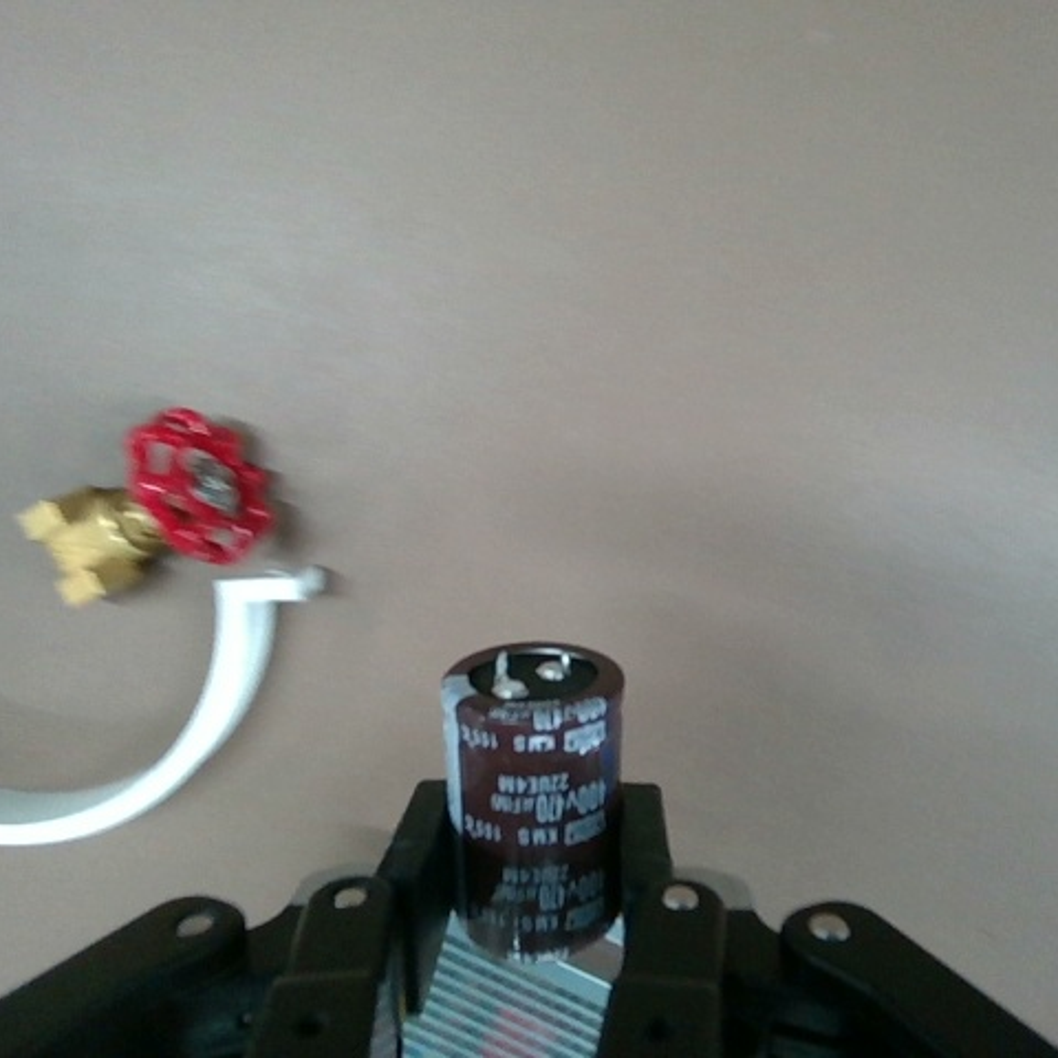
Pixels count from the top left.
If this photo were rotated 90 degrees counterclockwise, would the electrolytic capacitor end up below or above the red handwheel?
Above.
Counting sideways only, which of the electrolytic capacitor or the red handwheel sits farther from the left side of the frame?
The electrolytic capacitor.
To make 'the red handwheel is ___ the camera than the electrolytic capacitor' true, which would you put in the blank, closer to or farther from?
Farther from.
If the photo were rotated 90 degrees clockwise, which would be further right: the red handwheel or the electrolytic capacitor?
The red handwheel.
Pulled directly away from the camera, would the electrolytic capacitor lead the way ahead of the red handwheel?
No.
